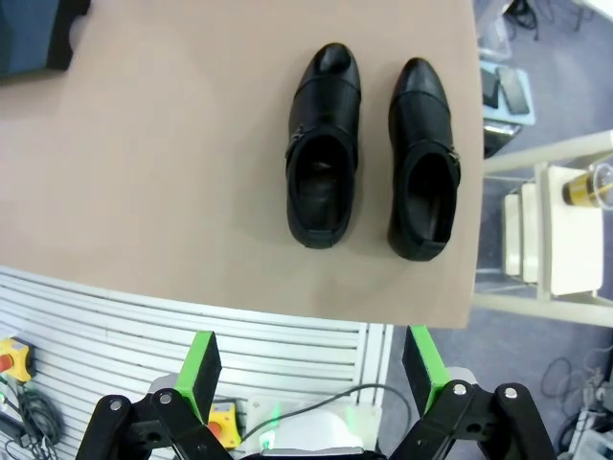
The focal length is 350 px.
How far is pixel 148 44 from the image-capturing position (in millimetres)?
447

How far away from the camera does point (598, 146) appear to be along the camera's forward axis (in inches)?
20.90

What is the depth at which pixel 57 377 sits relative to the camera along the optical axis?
58.4cm

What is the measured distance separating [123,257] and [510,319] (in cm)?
149.3

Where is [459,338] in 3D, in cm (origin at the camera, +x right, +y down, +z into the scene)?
(64.0, 42.6, 131.7)

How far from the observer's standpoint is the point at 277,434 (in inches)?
20.91

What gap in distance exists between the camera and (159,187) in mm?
448

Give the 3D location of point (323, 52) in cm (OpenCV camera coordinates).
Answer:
(2.3, -24.3, 41.5)

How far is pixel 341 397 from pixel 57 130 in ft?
2.174

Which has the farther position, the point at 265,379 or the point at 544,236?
the point at 544,236

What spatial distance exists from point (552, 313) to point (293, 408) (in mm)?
624

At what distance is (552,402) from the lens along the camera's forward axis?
131.7cm

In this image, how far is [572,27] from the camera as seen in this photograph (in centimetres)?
132.0

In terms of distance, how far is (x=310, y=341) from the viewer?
581mm

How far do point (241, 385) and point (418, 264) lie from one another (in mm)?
375

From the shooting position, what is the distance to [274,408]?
1.885 ft

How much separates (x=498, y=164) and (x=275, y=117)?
68.7cm

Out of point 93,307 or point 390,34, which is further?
point 93,307

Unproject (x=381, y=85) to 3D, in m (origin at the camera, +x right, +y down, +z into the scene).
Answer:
(0.106, -0.210, 0.448)

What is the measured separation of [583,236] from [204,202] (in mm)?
835

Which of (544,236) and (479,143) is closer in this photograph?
(479,143)
